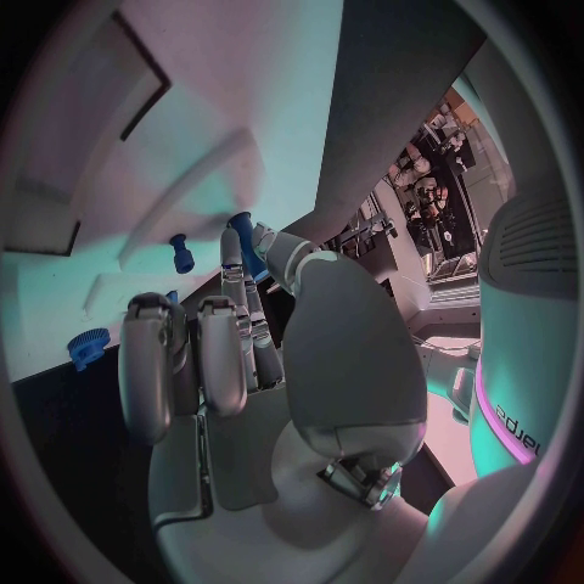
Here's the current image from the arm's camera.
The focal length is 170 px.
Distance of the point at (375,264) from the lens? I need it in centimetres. 137.6 centimetres
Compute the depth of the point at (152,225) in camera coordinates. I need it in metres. 0.073 metres
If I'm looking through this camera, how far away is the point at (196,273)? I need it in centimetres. 17.3 centimetres
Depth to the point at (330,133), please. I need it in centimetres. 10.1 centimetres
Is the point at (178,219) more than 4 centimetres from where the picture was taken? yep
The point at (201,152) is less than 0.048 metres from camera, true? nope
